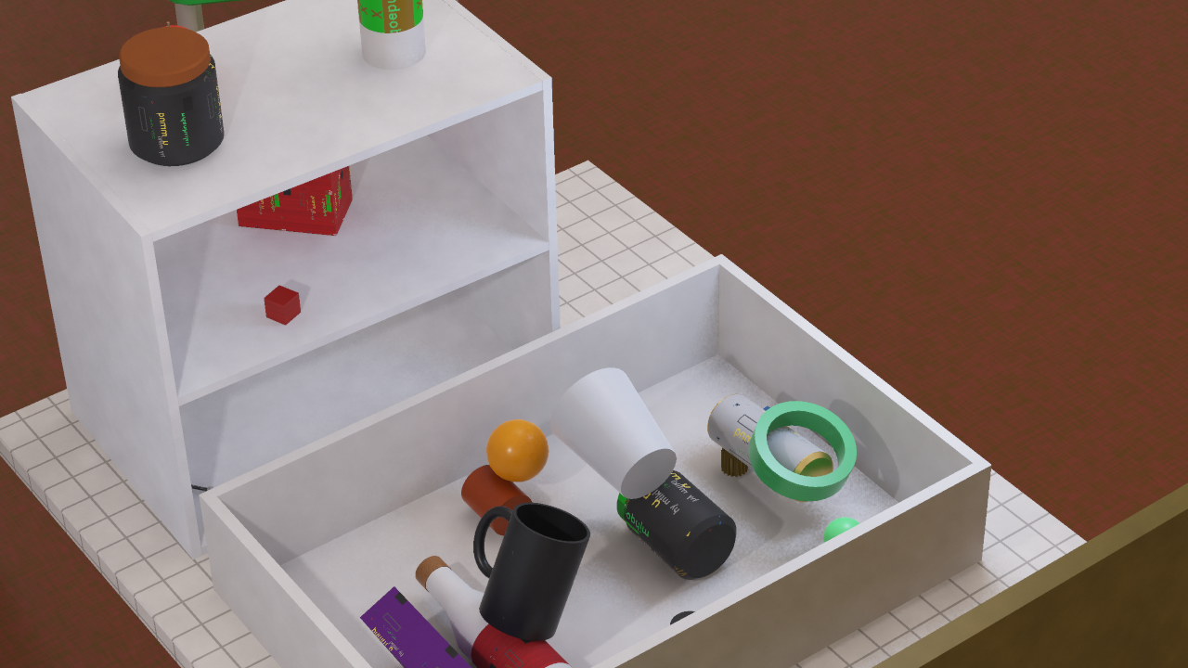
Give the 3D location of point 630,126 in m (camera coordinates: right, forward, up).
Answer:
(0.060, 4.202, 0.337)

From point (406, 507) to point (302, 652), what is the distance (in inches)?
10.33

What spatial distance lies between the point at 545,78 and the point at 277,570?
51.6 cm

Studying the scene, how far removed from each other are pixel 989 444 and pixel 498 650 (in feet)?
4.778

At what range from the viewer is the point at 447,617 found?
2378mm

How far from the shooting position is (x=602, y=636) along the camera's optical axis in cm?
235.5

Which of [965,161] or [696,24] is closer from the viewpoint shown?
[965,161]

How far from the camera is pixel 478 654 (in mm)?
2286

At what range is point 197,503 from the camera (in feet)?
8.190

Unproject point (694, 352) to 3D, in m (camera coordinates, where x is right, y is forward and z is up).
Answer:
(0.103, 2.644, -0.019)

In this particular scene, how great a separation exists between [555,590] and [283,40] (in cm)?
60.1

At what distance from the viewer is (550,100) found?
2.406m

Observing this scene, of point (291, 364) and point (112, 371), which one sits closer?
point (112, 371)

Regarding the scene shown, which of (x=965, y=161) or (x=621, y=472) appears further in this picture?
(x=965, y=161)

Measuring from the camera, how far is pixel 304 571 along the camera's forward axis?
2430 millimetres

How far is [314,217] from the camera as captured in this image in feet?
8.229

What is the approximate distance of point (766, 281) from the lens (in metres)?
3.874
